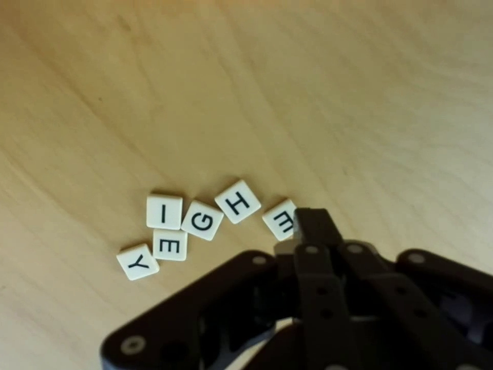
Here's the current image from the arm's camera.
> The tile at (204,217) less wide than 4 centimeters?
Yes.
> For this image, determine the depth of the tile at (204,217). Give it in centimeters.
20.5 centimeters.
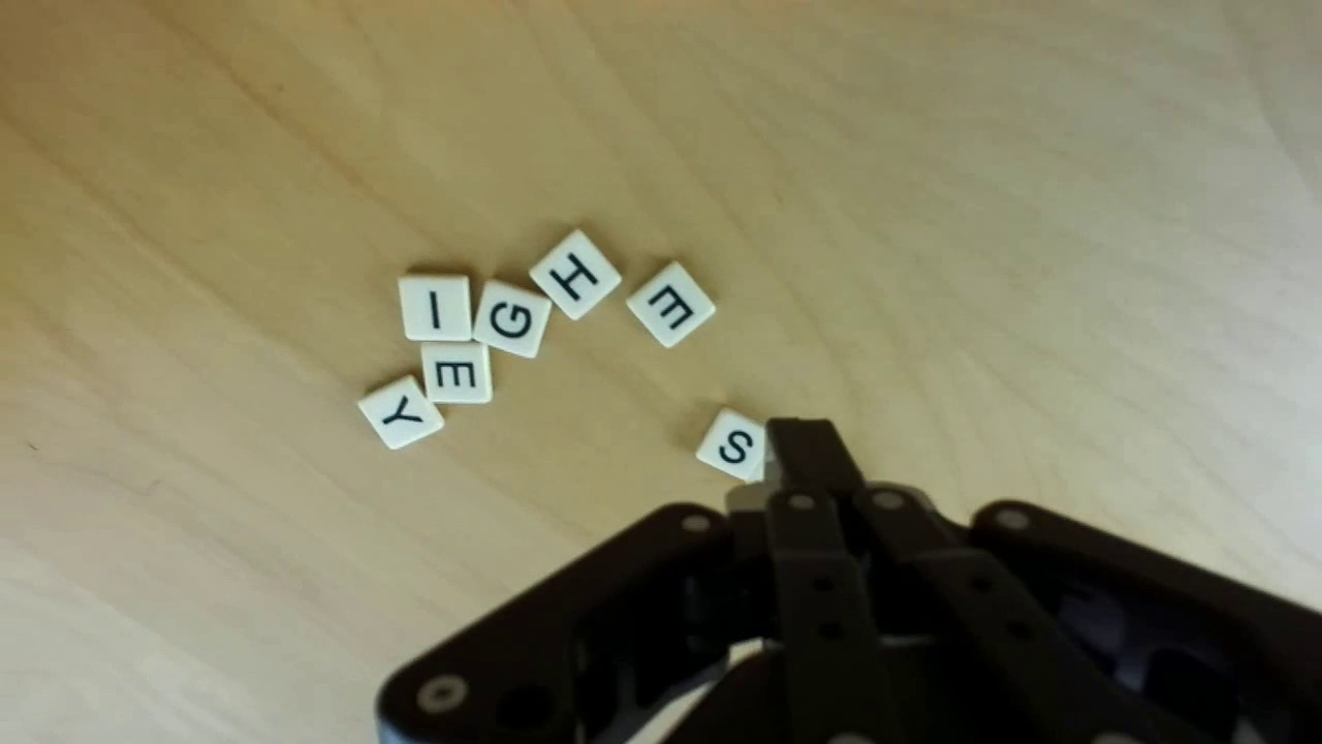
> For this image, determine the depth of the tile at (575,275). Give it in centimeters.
20.9 centimeters.
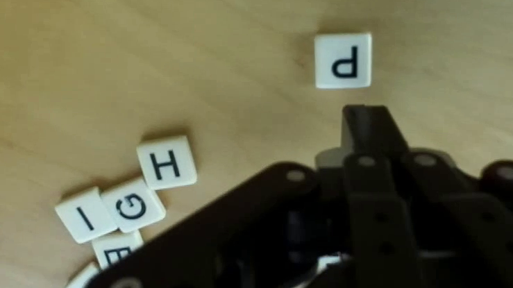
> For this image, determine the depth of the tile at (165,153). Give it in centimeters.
18.4 centimeters.
